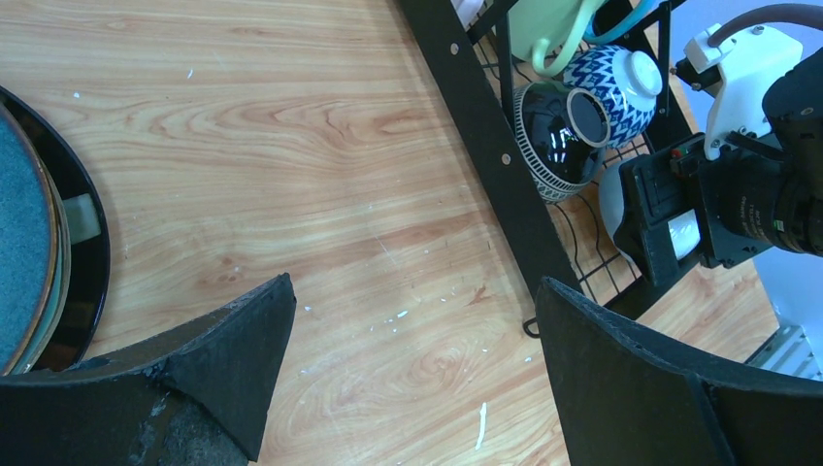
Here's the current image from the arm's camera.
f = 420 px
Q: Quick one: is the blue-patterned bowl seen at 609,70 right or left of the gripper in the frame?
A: Right
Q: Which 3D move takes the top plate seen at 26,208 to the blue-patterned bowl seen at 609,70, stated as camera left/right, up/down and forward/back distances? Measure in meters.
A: Right by 0.357 meters, up by 0.155 meters, forward by 0.244 meters
